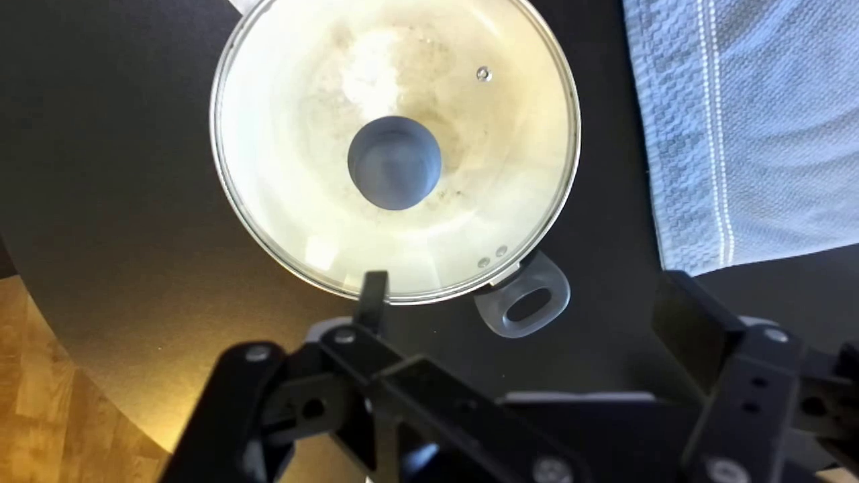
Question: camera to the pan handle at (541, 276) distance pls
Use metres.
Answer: I'd say 0.413 metres.

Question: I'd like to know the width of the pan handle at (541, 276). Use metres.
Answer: The pan handle at (541, 276): about 0.049 metres.

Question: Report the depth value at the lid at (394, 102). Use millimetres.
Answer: Somewhere near 408 millimetres.

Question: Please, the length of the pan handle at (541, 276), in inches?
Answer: 3.0 inches, roughly.

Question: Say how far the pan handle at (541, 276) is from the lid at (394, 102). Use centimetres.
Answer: It comes to 18.9 centimetres.

